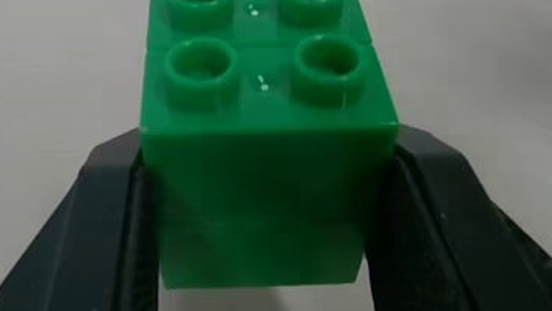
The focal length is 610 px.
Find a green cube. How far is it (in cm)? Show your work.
Location: (268, 124)
Opposite edges: (141, 131), (396, 123)
Apparent size = √((396 - 141)² + (131 - 123)²) = 255 px
Actual size ≈ 3.2 cm
Depth = focal length × actual size / apparent size = 610 × 3.2 / 255 = 7.7 cm
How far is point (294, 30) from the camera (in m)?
0.090
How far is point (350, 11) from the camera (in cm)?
9.1
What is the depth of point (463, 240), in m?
0.064
